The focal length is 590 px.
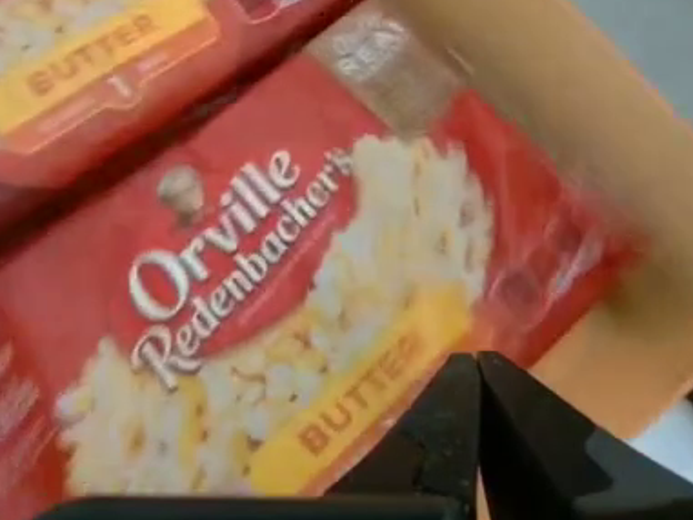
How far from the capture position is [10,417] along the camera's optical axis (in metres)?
0.142

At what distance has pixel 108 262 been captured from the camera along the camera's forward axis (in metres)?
0.153

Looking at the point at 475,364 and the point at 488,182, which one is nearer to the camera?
the point at 475,364

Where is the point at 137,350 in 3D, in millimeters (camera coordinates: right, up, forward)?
(-50, -22, 147)

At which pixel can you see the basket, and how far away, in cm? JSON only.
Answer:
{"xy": [670, 220], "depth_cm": 12.3}

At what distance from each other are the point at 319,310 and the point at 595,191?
0.248ft

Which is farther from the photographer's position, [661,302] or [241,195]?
[241,195]

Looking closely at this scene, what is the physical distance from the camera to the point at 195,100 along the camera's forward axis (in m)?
0.164

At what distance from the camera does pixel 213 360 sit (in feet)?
0.482

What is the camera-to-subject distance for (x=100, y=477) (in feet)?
0.456

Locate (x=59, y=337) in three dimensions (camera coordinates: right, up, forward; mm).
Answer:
(-67, -19, 147)

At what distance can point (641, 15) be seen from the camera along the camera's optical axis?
120.2 cm

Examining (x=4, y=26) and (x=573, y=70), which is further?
(x=4, y=26)

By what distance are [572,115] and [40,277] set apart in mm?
133

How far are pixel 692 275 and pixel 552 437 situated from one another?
0.076m

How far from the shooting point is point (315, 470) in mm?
141

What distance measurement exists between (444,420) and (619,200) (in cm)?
8.8

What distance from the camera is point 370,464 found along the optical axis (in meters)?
0.063
